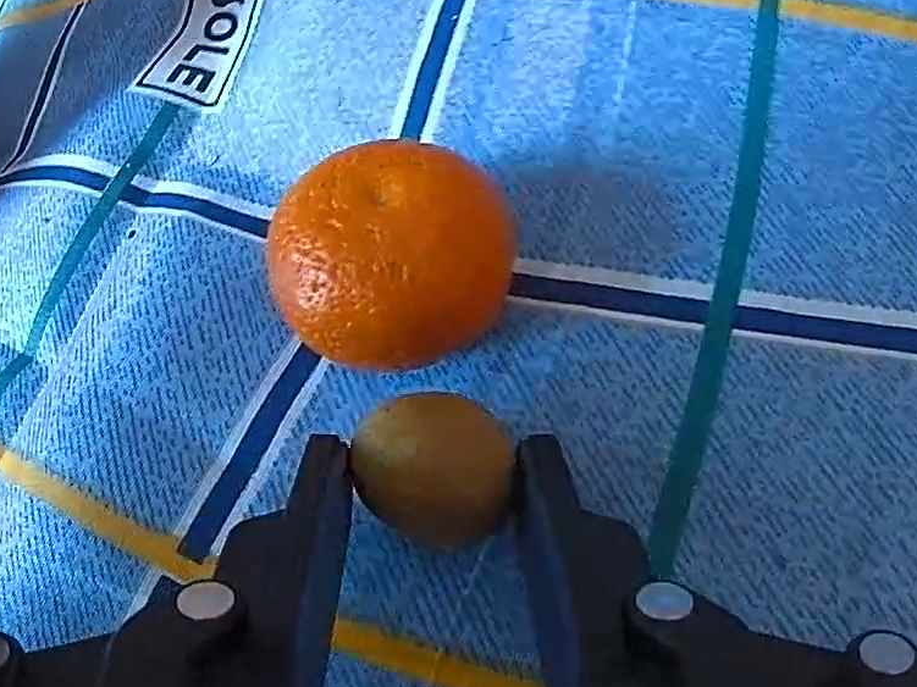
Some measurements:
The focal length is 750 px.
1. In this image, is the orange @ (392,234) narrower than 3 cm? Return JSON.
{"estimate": false}
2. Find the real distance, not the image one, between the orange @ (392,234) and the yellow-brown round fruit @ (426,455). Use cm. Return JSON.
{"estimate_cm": 3.9}
